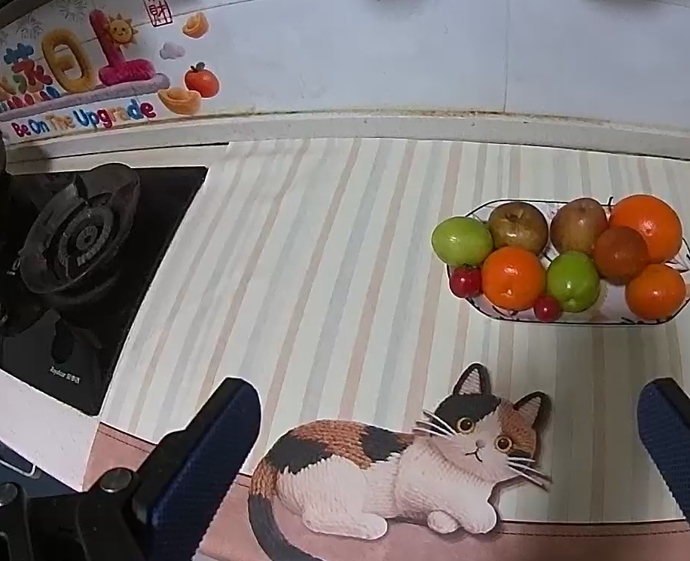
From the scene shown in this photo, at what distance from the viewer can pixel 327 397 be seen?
452 mm

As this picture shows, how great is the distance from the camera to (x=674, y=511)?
30.1 centimetres

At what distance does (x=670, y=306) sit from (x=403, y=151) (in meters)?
0.403

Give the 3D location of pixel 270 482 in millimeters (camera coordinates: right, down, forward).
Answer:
(-79, 194, 417)

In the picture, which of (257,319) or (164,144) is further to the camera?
(164,144)

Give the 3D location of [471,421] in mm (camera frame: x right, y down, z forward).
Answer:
(112, 133, 405)

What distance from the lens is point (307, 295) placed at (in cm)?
52.5

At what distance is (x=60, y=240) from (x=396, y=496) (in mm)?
626

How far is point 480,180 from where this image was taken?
563 mm

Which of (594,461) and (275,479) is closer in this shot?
(594,461)

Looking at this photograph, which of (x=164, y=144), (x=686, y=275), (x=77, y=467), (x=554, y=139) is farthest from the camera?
(x=164, y=144)

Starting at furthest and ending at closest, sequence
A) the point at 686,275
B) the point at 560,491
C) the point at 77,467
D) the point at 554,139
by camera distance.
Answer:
the point at 554,139 → the point at 77,467 → the point at 686,275 → the point at 560,491

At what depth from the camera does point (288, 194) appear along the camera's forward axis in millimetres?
621

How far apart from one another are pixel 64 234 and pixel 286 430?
1.652ft

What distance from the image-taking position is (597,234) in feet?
1.356

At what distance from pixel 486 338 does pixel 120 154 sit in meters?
0.727

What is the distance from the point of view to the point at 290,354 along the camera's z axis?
0.488m

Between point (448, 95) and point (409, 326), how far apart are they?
1.022 ft

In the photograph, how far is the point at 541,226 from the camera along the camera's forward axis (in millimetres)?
436

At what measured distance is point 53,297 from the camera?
2.000ft

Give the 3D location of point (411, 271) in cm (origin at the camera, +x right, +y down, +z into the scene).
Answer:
(7.4, -1.0, 51.2)

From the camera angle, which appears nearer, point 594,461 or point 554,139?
point 594,461

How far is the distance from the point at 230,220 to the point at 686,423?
598mm
